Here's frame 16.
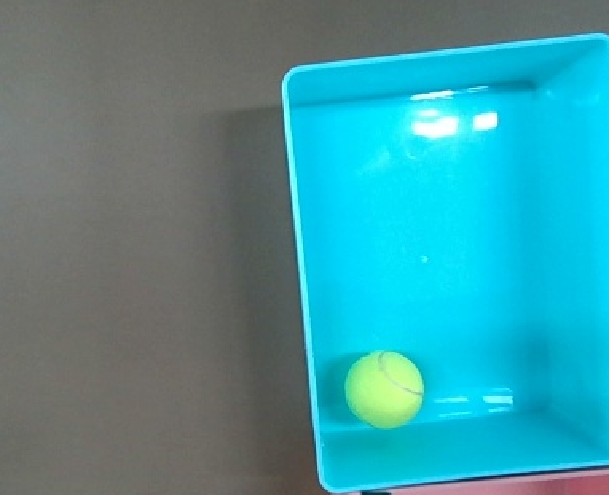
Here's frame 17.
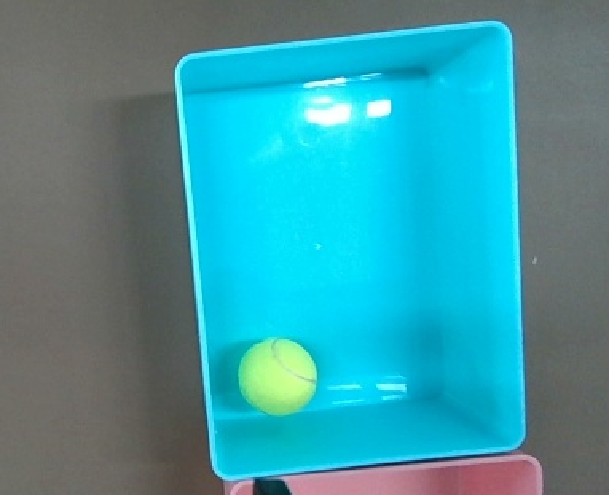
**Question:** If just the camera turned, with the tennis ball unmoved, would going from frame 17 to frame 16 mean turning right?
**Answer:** No.

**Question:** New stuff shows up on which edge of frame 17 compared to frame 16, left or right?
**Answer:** Right.

